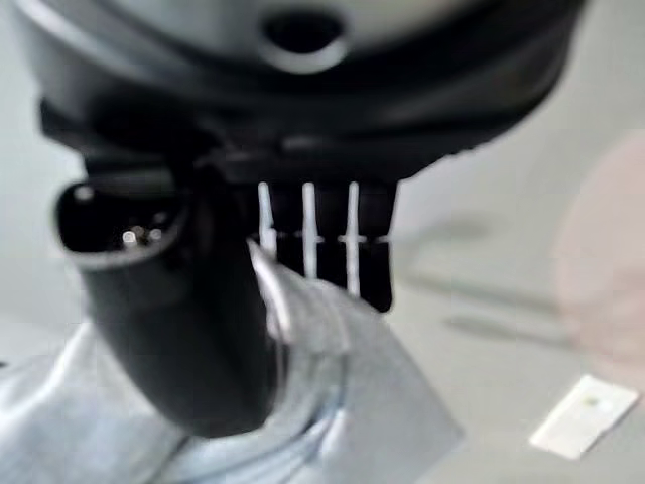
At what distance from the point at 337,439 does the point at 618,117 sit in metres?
0.440

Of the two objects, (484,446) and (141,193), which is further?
(484,446)

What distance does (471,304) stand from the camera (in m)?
0.448

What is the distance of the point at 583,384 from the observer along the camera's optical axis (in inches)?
17.49

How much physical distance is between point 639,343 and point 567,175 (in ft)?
0.841

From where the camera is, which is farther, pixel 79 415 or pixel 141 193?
pixel 79 415

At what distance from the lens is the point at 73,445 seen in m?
0.112

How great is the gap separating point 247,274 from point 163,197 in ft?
0.088

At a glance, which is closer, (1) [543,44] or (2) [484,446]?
(1) [543,44]

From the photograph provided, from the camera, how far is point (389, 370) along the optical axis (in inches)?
5.00

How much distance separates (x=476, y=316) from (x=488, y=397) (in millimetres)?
153

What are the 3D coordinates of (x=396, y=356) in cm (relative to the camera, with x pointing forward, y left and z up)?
(13.0, -3.2, -4.4)

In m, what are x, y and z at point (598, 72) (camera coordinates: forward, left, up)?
(0.319, -0.295, 0.192)

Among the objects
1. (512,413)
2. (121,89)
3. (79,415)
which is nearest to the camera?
(121,89)

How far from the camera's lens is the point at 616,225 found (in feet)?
1.197

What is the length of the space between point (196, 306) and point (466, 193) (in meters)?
0.405

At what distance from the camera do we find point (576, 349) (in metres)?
0.430

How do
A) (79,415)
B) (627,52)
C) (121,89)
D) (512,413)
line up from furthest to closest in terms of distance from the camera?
1. (512,413)
2. (627,52)
3. (79,415)
4. (121,89)

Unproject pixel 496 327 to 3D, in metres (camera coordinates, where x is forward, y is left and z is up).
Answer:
(0.450, -0.258, -0.110)

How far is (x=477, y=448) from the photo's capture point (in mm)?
535

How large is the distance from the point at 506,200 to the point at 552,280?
12.9 centimetres

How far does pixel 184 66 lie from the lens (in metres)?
0.050

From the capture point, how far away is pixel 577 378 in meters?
0.444
